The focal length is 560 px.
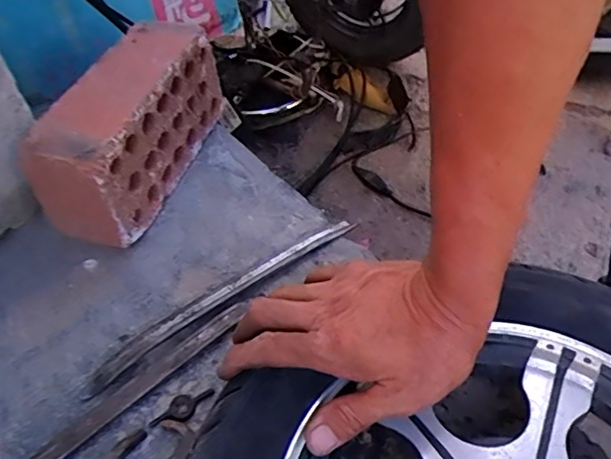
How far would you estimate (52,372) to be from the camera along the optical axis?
45.3 centimetres

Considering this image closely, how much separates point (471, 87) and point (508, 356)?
20.3cm

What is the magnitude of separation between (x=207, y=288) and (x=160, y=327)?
2.24 inches

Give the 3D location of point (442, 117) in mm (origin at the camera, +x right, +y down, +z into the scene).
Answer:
(71, -58, 287)

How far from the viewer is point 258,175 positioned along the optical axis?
1.954 feet

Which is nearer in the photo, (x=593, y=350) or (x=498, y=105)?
(x=498, y=105)

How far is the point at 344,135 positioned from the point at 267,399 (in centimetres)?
92.3

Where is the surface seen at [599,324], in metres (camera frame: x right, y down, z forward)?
(0.195, 0.063, 0.370)

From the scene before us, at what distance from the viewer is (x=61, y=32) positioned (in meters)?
0.65

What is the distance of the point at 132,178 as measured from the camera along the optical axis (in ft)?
1.67

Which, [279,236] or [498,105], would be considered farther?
[279,236]

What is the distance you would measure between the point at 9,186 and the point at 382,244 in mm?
638

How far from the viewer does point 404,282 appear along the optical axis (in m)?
0.36

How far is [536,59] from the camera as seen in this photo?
26.0 centimetres

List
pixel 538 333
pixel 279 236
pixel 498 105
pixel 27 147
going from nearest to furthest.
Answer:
pixel 498 105 → pixel 538 333 → pixel 27 147 → pixel 279 236

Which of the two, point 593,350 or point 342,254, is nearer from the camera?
point 593,350

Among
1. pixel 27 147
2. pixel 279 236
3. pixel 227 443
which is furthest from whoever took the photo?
pixel 279 236

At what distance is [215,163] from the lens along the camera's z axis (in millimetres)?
613

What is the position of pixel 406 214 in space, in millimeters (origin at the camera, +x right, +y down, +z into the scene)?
(193, -29, 1059)

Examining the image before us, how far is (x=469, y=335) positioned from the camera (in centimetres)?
33.0

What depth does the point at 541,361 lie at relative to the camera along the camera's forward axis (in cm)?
37.7

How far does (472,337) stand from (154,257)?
315 millimetres
